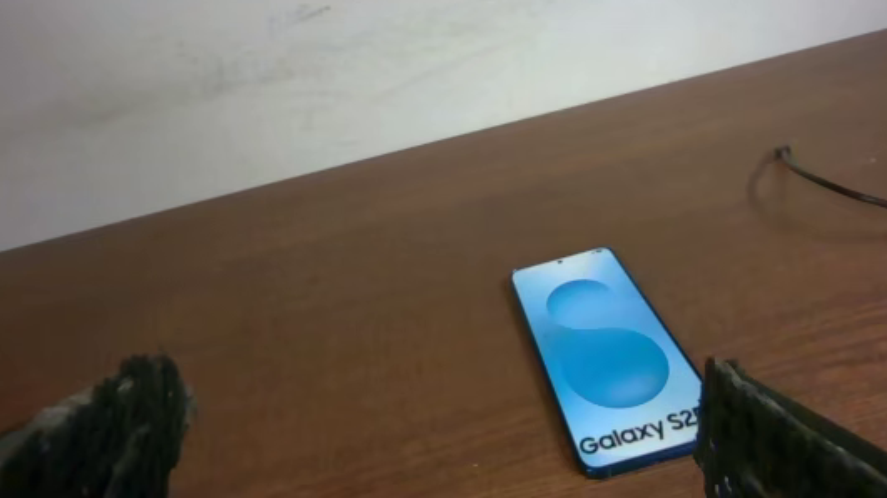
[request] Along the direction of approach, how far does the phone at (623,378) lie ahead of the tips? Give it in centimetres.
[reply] Something like 14.8cm.
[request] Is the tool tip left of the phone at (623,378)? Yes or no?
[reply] Yes
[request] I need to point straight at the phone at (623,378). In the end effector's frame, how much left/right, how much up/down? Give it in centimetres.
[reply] Move 9.3cm to the right and 14.3cm down.
